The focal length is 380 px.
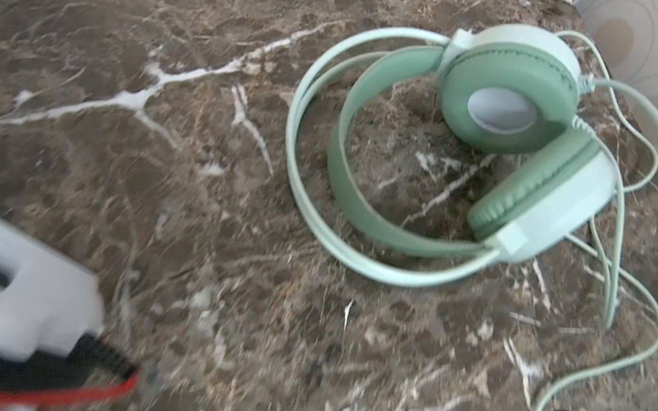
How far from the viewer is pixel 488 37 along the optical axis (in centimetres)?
26.5

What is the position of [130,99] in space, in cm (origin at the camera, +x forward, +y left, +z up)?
(26.7, 12.9, 6.5)

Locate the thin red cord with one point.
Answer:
(59, 398)

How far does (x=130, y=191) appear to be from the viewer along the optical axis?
0.247 m

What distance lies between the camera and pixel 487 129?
301mm

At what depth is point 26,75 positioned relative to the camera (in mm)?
256

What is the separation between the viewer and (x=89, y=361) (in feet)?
0.538

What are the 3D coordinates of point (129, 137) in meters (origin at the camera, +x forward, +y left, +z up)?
(0.258, 0.125, 0.040)

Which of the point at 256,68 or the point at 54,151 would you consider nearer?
the point at 54,151

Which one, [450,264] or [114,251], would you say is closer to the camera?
[114,251]

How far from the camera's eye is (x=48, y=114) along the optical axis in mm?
251

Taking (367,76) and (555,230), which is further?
(367,76)

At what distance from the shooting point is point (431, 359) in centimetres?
25.8

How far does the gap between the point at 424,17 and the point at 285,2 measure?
5.34 inches

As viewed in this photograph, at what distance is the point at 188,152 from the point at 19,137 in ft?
0.295

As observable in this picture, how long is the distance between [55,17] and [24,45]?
27 mm

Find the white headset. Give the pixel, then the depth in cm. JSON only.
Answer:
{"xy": [547, 204], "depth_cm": 22.0}

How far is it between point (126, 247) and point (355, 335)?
0.148m

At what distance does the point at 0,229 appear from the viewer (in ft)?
0.494
